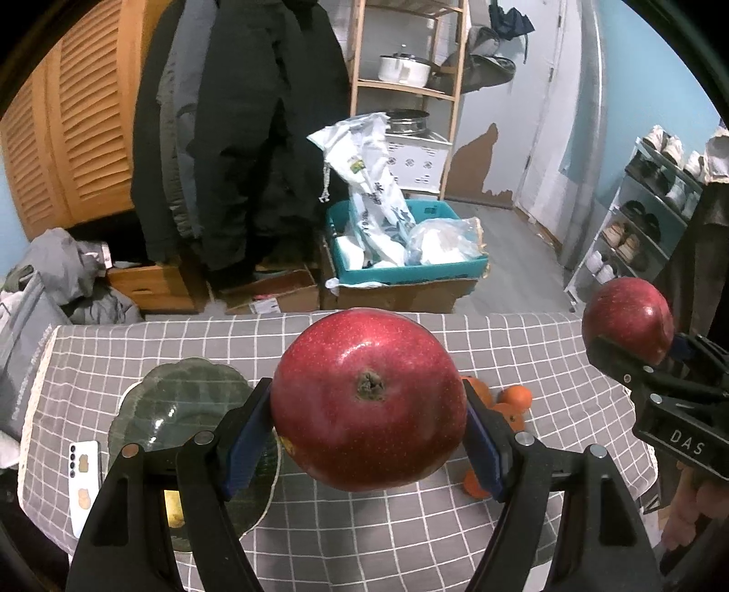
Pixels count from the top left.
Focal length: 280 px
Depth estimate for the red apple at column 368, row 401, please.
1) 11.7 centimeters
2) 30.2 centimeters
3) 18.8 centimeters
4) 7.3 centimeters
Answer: 4)
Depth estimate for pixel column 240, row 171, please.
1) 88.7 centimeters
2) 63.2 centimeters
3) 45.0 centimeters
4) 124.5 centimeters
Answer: 3)
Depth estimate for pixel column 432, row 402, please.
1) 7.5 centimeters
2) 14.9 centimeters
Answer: 1)
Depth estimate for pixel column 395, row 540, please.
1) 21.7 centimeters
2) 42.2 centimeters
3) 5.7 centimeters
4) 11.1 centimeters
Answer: 1)
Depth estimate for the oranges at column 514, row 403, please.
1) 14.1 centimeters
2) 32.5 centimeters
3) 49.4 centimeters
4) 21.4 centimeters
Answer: 2)
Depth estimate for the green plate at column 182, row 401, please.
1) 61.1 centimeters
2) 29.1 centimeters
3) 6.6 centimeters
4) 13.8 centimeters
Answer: 2)
